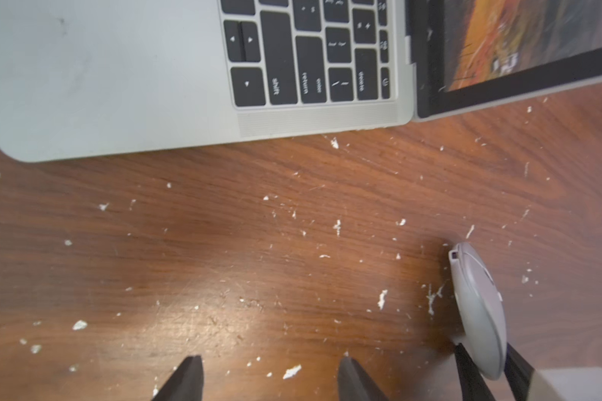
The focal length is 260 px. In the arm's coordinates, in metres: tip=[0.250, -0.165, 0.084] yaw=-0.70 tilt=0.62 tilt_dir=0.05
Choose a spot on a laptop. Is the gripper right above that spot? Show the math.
Laptop: at (117, 61)
Spot straight below the gripper: (218, 297)
Gap right in the image: about -0.048 m
Gap up in the image: about 0.111 m
Image right, in the arm's axes = (cos(yaw), sin(yaw)) = (cos(-0.70), sin(-0.70)) = (0.765, -0.644)
Image up, in the arm's axes = (-sin(yaw), cos(yaw)) = (0.644, 0.765)
Move = gap right * image right + gap up * image up = -0.048 * (0.765, -0.644) + 0.111 * (0.644, 0.765) = (0.035, 0.116) m
Goal = tip + move = (0.250, -0.165) + (0.035, 0.116) = (0.285, -0.049) m
Distance to move = sqrt(0.035^2 + 0.116^2) = 0.121 m
Lined up (within 0.02 m)? 0.121 >= 0.02, so no
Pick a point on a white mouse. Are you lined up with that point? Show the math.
White mouse: at (478, 298)
Spot straight below the gripper: (218, 297)
Gap right in the image: about 0.192 m
Gap up in the image: about -0.019 m
Image right, in the arm's axes = (cos(yaw), sin(yaw)) = (cos(-0.70), sin(-0.70)) = (0.765, -0.644)
Image up, in the arm's axes = (-sin(yaw), cos(yaw)) = (0.644, 0.765)
Move = gap right * image right + gap up * image up = 0.192 * (0.765, -0.644) + (-0.019) * (0.644, 0.765) = (0.135, -0.138) m
Goal = tip + move = (0.250, -0.165) + (0.135, -0.138) = (0.385, -0.303) m
Distance to move = sqrt(0.135^2 + (-0.138)^2) = 0.193 m
Lined up (within 0.02 m)? 0.193 >= 0.02, so no
